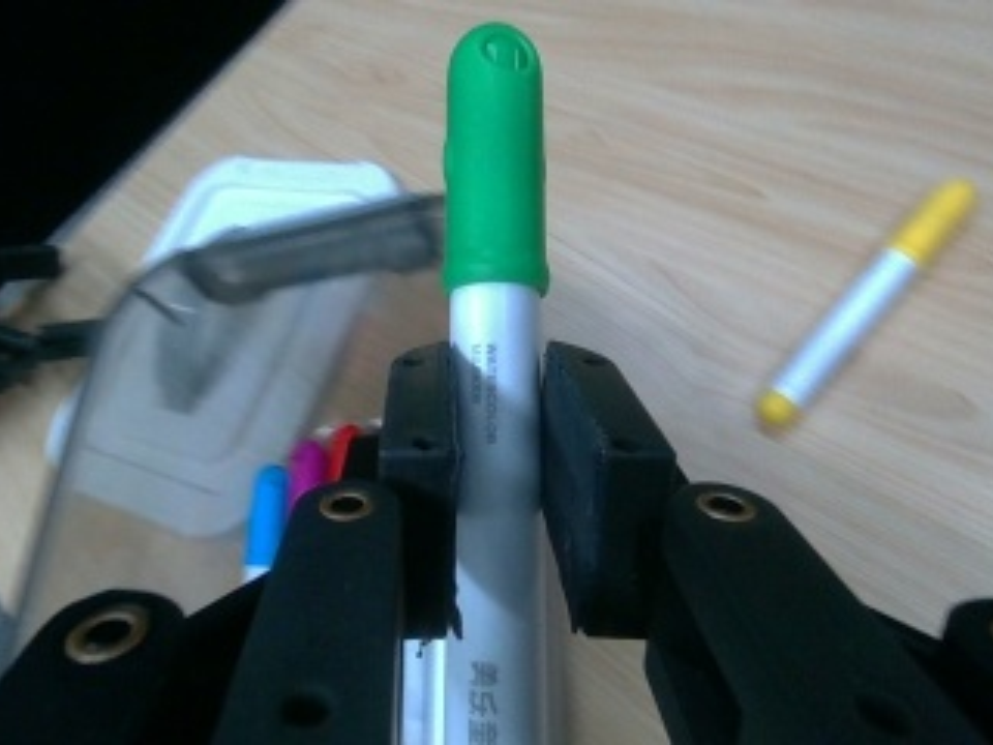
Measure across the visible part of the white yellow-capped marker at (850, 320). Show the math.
Physical span ≈ 13.6 cm
Endpoints: (762, 424), (967, 183)
Span in pixels = √((967 - 762)² + (424 - 183)²) = 316 px
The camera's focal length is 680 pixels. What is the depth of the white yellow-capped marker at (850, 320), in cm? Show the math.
Distance from the camera = focal length × physical span / span in pixels = 680 × 13.6 / 316 = 29.3 cm
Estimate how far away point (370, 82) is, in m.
0.465
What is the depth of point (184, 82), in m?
0.673
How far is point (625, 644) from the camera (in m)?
0.262
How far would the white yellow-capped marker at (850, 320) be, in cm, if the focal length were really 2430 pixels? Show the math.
Distance from the camera = focal length × physical span / span in pixels = 2430 × 13.6 / 316 = 104.6 cm
